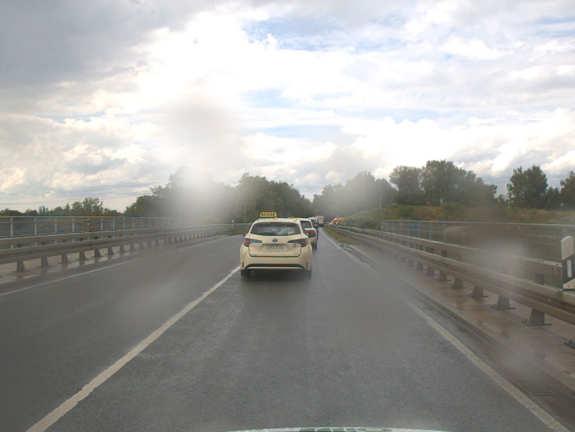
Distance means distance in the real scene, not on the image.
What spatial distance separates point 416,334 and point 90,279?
8846 mm

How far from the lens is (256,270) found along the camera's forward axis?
1360 cm

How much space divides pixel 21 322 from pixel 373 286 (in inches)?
277

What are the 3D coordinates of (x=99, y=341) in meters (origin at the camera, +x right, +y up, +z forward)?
(-2.28, -1.45, 7.17)

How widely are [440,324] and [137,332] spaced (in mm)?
4172

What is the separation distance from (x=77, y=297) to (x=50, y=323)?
2.77 metres

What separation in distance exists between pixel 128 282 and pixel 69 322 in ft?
16.1

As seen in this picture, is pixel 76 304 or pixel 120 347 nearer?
pixel 120 347

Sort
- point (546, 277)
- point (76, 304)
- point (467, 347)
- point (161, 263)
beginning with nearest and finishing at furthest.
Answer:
point (467, 347), point (546, 277), point (76, 304), point (161, 263)

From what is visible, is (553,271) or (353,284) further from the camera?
(353,284)

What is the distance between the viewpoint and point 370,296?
10980 mm

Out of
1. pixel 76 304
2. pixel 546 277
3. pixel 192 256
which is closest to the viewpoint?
pixel 546 277

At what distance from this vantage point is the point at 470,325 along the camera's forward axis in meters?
7.98

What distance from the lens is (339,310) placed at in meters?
9.44

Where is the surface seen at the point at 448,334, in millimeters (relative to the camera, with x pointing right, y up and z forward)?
(2083, -1466, 7431)

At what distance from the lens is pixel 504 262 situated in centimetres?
885

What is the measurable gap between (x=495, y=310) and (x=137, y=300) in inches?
241

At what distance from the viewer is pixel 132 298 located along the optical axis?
35.3ft

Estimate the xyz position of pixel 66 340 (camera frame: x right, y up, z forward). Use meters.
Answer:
(-2.69, -1.44, 7.21)

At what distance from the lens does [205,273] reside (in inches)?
614

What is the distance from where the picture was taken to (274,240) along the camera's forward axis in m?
13.4

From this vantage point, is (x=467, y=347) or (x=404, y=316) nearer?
(x=467, y=347)

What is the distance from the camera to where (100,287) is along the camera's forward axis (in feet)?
41.2
